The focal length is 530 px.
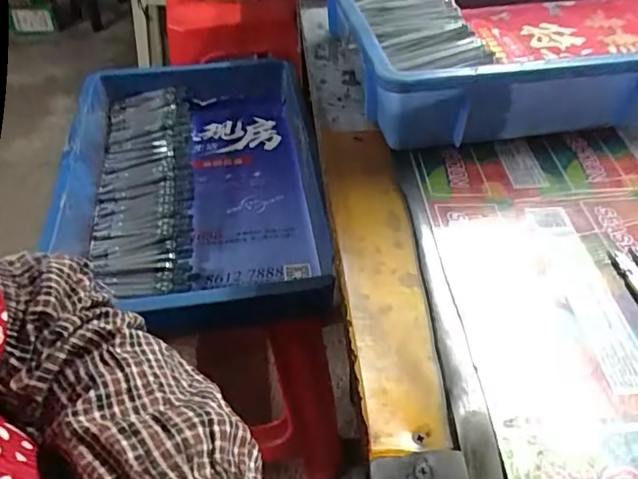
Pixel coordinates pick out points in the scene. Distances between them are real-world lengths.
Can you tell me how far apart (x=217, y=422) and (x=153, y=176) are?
459mm

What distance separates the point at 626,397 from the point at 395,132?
252mm

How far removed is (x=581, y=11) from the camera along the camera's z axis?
63.5 centimetres

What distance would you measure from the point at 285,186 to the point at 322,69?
0.147 meters

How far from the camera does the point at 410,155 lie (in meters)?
0.440

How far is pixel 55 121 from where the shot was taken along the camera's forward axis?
1614 mm

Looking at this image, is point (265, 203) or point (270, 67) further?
point (270, 67)

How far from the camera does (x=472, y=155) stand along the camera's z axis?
444mm

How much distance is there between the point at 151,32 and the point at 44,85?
18.26 inches

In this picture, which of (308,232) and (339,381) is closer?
(308,232)

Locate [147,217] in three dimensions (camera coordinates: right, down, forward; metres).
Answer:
(-0.196, -0.025, 0.610)

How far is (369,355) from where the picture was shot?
31.6cm

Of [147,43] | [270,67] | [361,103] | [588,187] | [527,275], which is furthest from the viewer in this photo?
[147,43]

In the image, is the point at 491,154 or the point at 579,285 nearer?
the point at 579,285

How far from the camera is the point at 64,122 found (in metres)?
1.584

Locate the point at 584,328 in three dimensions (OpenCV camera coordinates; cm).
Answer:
(16.3, 5.5, 32.8)

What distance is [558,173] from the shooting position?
43.5cm

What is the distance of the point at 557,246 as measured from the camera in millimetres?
378

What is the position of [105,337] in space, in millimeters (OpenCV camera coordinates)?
(-120, 55, 301)

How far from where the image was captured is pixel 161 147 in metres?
0.694

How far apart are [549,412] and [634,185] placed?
0.228m

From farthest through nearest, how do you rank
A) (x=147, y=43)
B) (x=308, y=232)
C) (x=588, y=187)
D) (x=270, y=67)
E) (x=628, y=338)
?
(x=147, y=43)
(x=270, y=67)
(x=308, y=232)
(x=588, y=187)
(x=628, y=338)

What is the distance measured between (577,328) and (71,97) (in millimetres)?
1655
